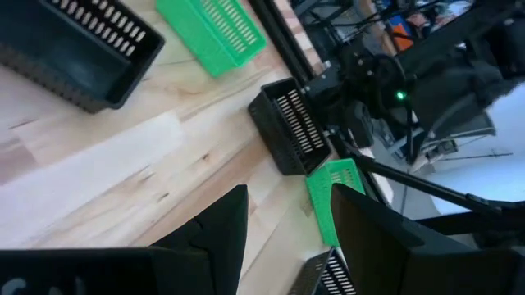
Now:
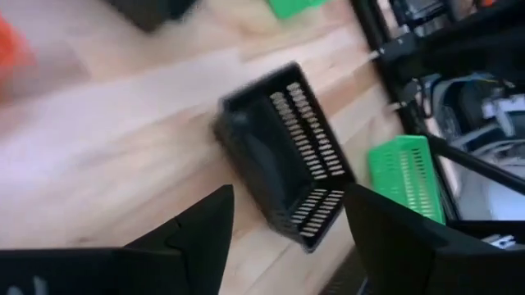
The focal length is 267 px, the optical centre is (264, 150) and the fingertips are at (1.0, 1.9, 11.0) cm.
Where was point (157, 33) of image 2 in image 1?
[100, 114]
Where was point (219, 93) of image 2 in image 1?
[162, 152]
